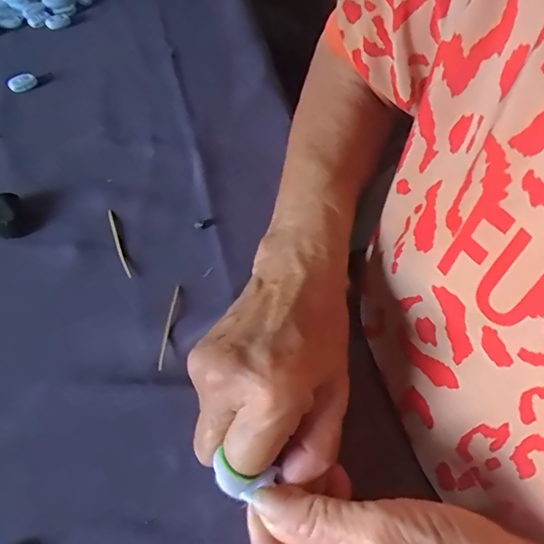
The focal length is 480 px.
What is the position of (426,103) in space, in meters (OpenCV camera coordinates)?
(0.069, -0.075, 0.210)

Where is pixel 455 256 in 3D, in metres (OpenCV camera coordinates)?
(0.078, -0.007, 0.203)

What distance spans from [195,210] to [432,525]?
0.798 feet

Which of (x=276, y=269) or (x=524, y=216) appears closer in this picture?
(x=524, y=216)

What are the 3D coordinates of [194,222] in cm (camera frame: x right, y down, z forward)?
(-5.4, -3.5, 33.5)

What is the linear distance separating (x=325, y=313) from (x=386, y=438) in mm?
99

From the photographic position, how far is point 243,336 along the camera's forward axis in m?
0.213

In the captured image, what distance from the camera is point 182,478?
24.1 centimetres

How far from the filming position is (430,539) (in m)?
0.171

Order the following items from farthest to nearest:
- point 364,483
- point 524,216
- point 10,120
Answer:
point 10,120 → point 364,483 → point 524,216

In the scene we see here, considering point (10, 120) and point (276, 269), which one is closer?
point (276, 269)

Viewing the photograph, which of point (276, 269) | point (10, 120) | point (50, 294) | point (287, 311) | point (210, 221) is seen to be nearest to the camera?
point (287, 311)

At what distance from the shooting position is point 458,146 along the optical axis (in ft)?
0.675

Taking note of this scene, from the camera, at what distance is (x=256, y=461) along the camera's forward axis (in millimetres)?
198

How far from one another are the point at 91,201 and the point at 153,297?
97 mm

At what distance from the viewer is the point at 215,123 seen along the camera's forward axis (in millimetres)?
396

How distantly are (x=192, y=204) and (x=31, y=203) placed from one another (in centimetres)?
11.0

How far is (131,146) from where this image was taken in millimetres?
371

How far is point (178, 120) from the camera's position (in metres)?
0.396

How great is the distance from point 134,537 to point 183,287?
141 millimetres

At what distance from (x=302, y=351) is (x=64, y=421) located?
0.140m

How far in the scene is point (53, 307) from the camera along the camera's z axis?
291mm

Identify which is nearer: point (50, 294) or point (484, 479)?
point (484, 479)
